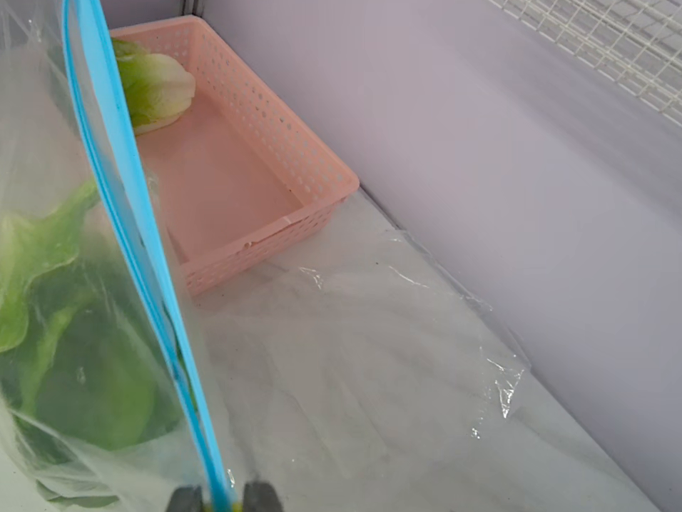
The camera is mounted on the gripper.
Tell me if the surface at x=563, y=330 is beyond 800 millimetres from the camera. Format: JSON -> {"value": false}
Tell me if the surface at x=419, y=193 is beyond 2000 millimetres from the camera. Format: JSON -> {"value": false}
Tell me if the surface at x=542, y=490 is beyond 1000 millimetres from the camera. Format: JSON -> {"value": false}
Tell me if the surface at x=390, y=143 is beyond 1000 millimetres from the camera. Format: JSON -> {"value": false}
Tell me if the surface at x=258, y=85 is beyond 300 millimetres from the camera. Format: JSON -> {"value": true}
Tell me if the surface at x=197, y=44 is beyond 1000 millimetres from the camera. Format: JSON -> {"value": false}
